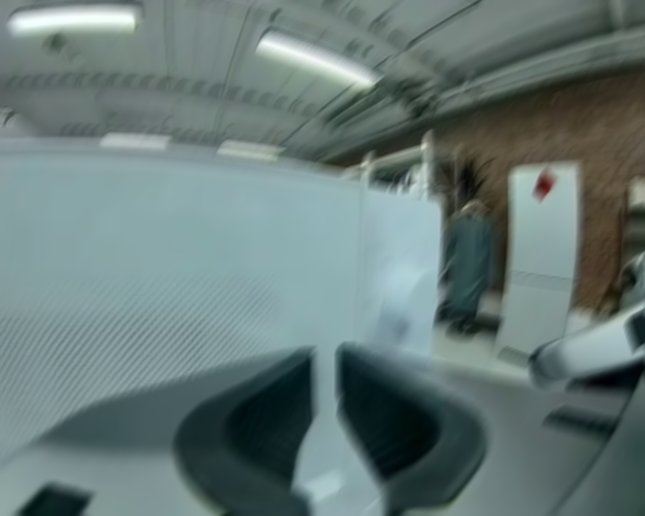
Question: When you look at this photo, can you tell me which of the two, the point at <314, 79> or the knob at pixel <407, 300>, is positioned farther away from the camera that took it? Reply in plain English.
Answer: The point at <314, 79>, by depth.

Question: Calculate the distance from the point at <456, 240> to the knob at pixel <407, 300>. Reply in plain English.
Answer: 90.4 inches or so.

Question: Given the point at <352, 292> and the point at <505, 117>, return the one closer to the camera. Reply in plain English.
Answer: Going with the point at <352, 292>.

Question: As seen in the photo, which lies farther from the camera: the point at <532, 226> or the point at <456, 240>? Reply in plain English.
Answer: The point at <456, 240>, by depth.

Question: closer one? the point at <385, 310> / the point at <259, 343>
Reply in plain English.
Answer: The point at <259, 343> is closer.

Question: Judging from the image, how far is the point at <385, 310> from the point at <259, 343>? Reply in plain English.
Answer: 3.2 inches

